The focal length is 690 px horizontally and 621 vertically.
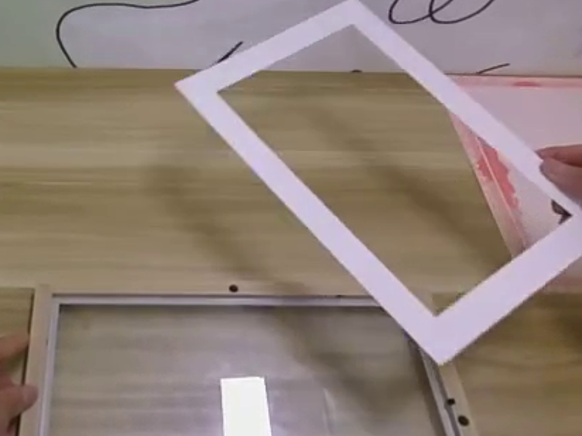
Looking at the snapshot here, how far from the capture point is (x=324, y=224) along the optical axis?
0.53 m

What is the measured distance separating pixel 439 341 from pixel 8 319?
0.32m

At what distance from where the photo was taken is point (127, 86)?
732mm

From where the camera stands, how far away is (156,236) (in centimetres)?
61.6

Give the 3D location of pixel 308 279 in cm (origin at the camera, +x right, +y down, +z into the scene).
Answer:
(1.2, 5.4, 61.4)

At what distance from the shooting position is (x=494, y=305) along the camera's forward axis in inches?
21.41

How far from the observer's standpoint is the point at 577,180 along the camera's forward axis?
1.975ft

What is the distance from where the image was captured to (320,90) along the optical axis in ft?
2.62

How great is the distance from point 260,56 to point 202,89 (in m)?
0.07

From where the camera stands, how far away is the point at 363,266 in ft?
1.73

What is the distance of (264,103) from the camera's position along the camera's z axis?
30.75 inches

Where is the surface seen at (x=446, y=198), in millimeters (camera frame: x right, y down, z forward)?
(145, -26, 734)

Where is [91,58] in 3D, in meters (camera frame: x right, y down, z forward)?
(-0.217, -0.194, 0.728)

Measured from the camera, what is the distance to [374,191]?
72.4cm
